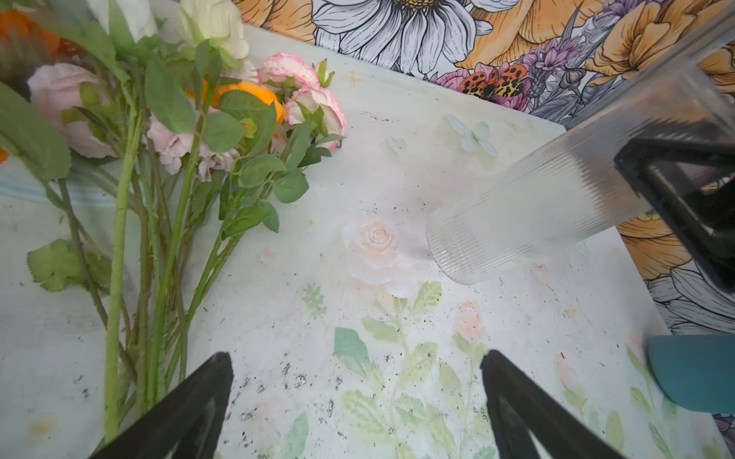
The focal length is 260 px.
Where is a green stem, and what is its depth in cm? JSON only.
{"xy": [134, 123], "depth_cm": 22.8}
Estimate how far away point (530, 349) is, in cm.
34.2
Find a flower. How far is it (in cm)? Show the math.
Pixel: (386, 32)
Opposite edges: (314, 36), (475, 36)
Apparent size = 475 − 314 = 161 px
Actual size ≈ 29.6 cm
Depth = focal length × actual size ÷ apparent size = 260 × 29.6 ÷ 161 = 47.8 cm
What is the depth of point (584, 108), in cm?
66.1
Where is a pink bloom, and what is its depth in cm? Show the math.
Pixel: (281, 65)
Opposite edges: (261, 67), (315, 72)
Apparent size = √((315 − 261)² + (72 − 67)²) = 54 px
Actual size ≈ 6.5 cm
Depth = focal length × actual size ÷ apparent size = 260 × 6.5 ÷ 54 = 31.3 cm
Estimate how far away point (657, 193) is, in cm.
13.8
